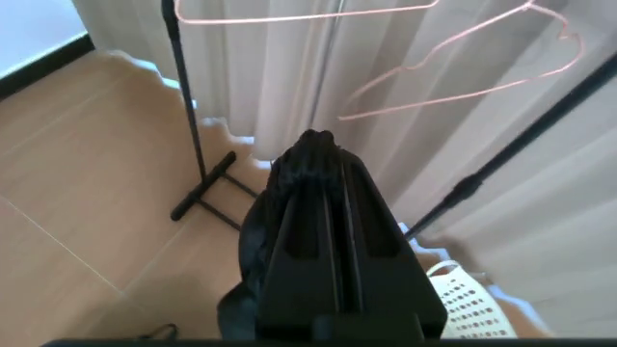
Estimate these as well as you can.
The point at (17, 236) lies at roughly 115 centimetres from the camera.
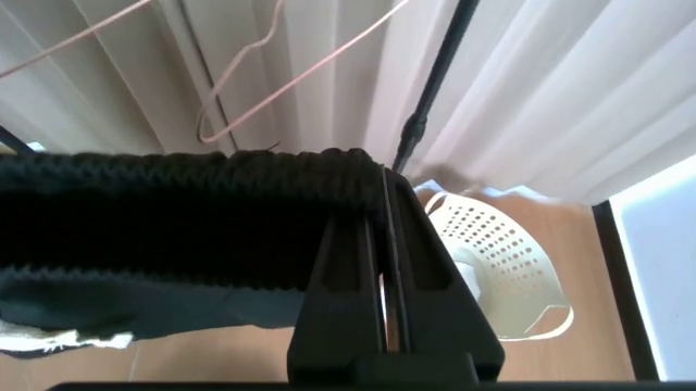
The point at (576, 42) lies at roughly 73 centimetres from the camera.
